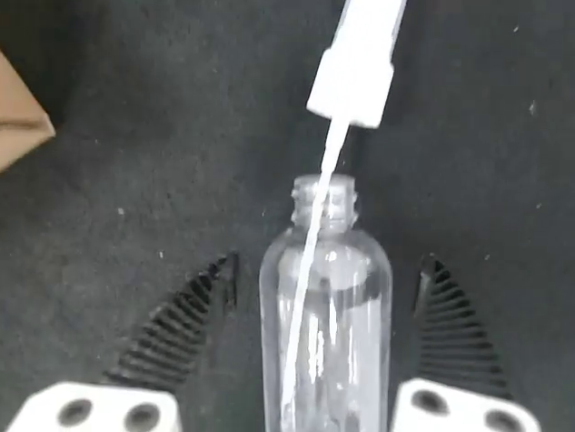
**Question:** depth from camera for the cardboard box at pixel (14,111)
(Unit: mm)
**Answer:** 122 mm.

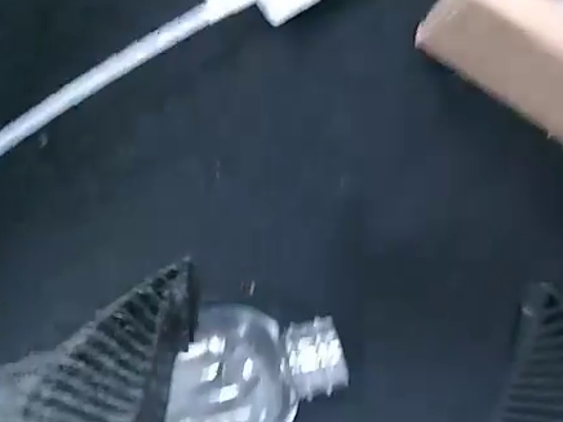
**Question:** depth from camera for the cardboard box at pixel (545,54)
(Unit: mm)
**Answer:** 131 mm.

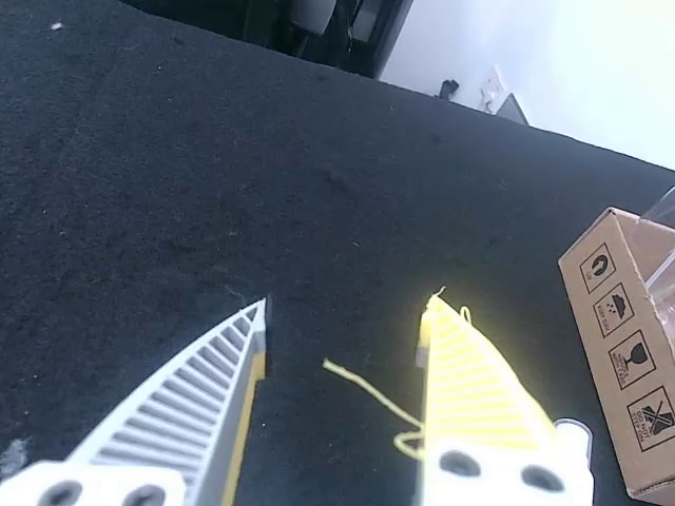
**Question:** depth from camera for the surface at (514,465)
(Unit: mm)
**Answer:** 76 mm.

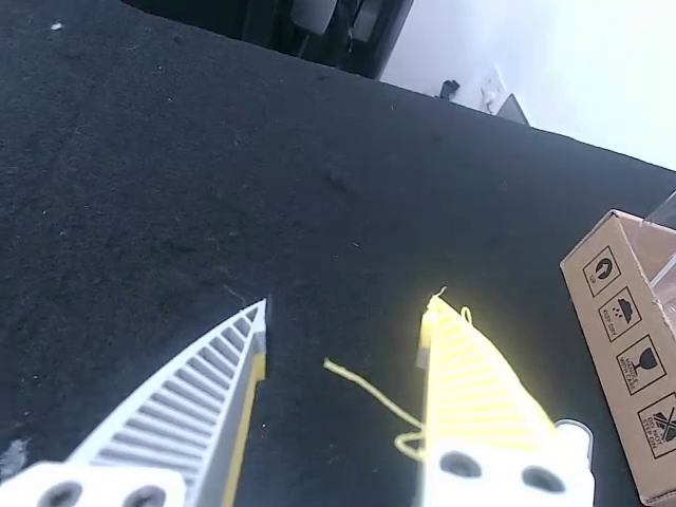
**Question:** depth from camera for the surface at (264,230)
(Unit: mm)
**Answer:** 265 mm.

